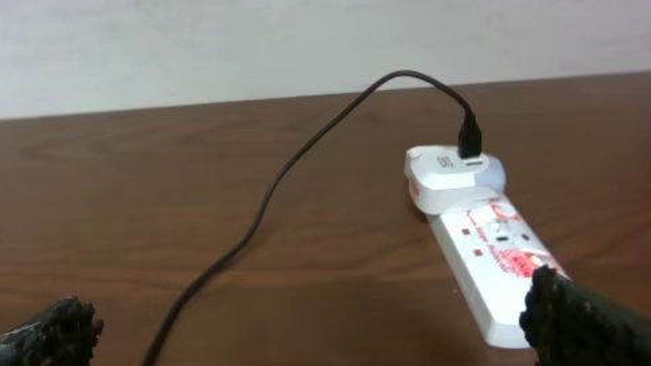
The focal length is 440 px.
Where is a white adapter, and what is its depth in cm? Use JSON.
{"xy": [494, 252], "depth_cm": 29.8}
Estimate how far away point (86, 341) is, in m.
0.094
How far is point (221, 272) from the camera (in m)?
0.339
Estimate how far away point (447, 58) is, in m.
0.598
